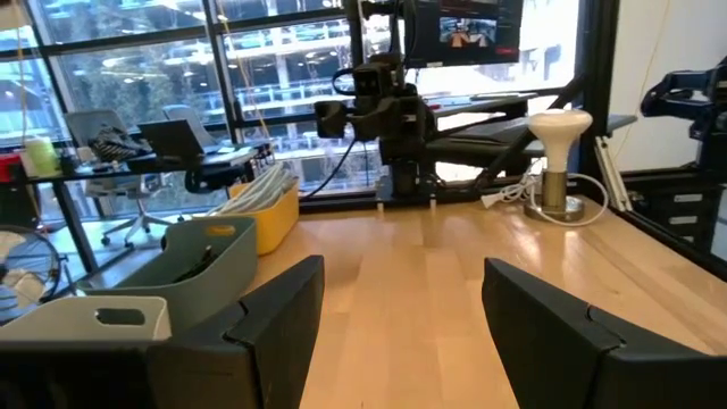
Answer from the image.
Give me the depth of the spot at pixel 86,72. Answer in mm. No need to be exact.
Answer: 3335 mm
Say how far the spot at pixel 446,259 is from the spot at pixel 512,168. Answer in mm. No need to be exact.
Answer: 385 mm
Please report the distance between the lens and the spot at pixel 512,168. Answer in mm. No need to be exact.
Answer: 807 mm
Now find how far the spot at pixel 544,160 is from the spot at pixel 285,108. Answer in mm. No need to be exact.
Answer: 3050 mm
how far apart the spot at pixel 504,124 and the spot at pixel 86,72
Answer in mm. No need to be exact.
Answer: 3866 mm
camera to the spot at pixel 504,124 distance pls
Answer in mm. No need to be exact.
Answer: 1075 mm
